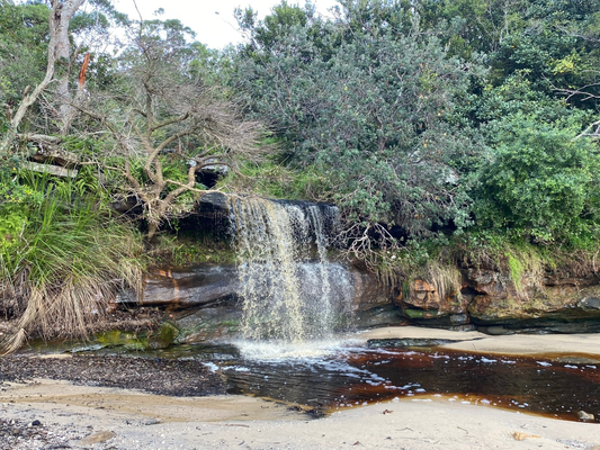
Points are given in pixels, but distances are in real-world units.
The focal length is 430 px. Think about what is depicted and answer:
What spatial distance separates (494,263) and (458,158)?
8.67ft

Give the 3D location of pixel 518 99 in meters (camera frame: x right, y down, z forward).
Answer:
(6.33, -3.64, 12.45)

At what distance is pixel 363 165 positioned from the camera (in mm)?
9664

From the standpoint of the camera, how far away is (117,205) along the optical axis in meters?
8.48

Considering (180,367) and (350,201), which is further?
(350,201)

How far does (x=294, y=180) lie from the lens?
37.3 feet

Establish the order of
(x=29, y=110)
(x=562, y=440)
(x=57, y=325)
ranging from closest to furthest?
1. (x=562, y=440)
2. (x=57, y=325)
3. (x=29, y=110)

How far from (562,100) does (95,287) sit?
12580mm

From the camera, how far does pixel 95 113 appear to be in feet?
26.7

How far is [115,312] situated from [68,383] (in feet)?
7.16

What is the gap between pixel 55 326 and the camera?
267 inches

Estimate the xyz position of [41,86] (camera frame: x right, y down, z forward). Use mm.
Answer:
(-4424, -2378, 7483)

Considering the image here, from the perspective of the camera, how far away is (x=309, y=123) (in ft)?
40.1

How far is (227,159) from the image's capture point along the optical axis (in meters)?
9.94

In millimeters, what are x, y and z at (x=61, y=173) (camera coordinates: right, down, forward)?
(-4398, -945, 8065)

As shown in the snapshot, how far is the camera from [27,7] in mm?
14848

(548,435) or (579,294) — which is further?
(579,294)

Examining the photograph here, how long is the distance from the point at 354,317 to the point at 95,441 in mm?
6916

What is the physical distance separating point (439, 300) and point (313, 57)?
843 cm

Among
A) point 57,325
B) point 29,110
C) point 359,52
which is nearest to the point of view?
point 57,325

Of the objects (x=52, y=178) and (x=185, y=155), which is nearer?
(x=52, y=178)

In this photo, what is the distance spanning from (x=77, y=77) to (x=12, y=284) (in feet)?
19.1

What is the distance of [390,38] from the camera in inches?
475
